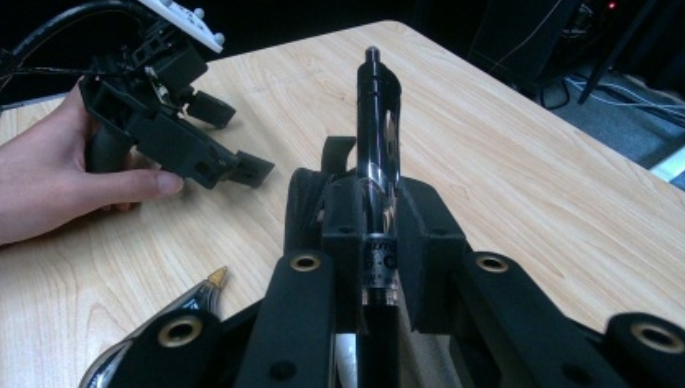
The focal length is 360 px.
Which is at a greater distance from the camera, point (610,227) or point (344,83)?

point (344,83)

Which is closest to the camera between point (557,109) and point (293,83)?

point (293,83)

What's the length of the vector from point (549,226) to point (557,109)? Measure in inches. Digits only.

57.8

